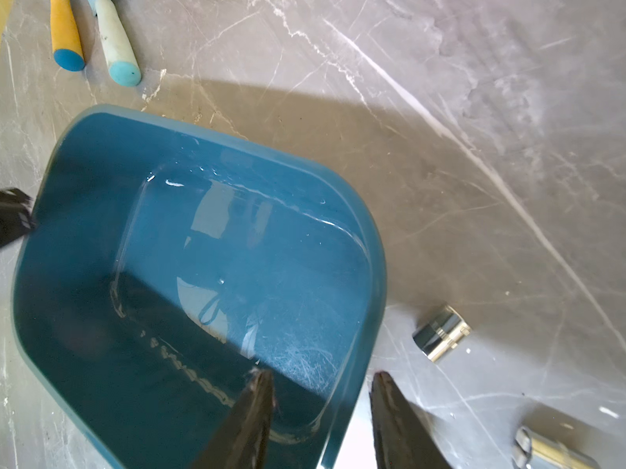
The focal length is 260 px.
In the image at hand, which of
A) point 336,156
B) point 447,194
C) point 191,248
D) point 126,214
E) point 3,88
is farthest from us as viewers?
point 3,88

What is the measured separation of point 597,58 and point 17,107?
592 millimetres

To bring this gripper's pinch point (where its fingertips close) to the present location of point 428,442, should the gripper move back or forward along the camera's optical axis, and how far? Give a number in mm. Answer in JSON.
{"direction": "back", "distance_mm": 31}

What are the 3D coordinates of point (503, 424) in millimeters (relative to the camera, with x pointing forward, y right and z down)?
(131, 95, 89)

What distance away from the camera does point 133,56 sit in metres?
0.254

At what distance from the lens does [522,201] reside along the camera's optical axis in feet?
0.455

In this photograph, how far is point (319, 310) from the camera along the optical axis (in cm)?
16.3

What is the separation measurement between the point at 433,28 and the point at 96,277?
0.994ft

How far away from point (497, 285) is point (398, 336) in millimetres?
58

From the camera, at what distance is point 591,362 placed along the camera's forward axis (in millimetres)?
122

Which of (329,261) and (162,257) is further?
(162,257)

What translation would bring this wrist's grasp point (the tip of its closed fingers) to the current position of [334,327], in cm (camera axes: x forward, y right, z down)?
(6.3, 1.2, 0.1)

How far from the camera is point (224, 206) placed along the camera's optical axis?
0.194 metres

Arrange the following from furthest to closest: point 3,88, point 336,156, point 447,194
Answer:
point 3,88
point 336,156
point 447,194

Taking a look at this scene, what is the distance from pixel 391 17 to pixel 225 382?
0.837 ft

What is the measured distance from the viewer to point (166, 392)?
17.0 centimetres

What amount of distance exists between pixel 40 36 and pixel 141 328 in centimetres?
41.7

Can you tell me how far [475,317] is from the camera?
141mm

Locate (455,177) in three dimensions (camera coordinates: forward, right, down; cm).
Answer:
(15.2, 8.1, -3.0)

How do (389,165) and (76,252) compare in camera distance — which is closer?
(389,165)

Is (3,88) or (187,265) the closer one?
(187,265)

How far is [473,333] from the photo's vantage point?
0.140 metres

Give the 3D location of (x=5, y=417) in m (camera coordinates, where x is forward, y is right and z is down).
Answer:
(0.288, -0.336, 0.187)

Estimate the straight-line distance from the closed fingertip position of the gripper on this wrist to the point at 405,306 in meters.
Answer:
0.080

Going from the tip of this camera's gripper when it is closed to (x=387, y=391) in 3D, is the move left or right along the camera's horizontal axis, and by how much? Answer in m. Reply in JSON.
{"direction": "right", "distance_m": 0.022}

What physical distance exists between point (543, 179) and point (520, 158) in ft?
0.048

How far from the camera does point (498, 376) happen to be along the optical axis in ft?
0.441
